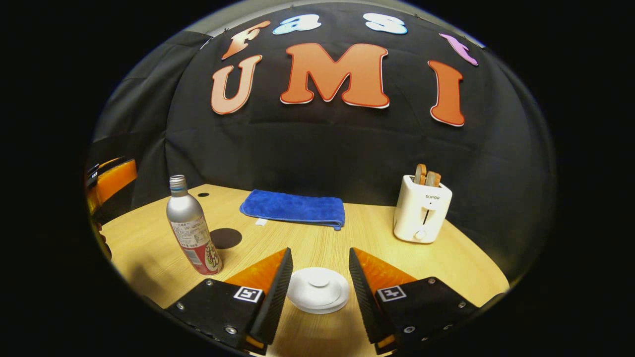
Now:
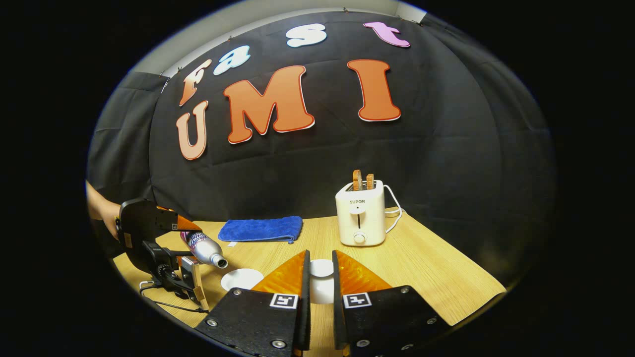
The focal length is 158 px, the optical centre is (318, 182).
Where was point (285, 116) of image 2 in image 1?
[358, 89]
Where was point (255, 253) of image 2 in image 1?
[297, 237]
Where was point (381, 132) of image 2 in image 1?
[444, 134]
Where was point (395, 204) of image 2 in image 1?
hidden
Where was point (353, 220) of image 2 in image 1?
[421, 215]
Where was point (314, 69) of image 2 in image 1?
[396, 55]
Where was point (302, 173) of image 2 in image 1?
[360, 153]
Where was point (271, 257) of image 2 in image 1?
[319, 244]
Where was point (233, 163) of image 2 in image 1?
[279, 126]
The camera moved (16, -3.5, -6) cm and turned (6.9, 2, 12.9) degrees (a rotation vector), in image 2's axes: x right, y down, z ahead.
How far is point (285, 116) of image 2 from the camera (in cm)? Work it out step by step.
In image 1: (358, 89)
Lens distortion: too large to triangulate
Estimated depth ≈ 52.0 cm
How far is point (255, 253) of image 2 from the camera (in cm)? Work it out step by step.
In image 1: (297, 237)
Lens distortion: too large to triangulate
Estimated depth ≈ 40.2 cm
